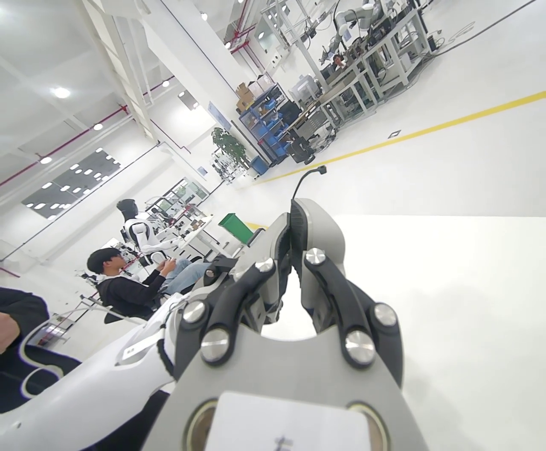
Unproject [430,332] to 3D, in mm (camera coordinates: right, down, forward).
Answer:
(207, 177, 279)

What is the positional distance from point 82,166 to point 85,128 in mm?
1041

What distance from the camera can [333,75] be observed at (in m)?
3.761

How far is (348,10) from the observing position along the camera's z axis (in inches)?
106.70

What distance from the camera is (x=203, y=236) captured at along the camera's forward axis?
9.631ft

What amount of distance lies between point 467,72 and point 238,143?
4617 mm

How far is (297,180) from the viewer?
338.2 cm

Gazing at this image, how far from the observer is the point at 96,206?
5207mm

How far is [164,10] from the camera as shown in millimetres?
3825

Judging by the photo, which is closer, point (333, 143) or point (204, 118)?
point (333, 143)

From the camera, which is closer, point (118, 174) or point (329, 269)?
point (329, 269)

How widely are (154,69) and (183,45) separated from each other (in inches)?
81.69

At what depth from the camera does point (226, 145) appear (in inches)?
212.77

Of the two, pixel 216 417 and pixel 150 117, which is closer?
pixel 216 417

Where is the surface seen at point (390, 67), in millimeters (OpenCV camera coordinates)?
(1661, -2360, 3125)

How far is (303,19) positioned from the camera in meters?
3.675

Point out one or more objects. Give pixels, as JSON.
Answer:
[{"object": "strip", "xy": [310, 172]}]

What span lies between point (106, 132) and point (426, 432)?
26.749 ft
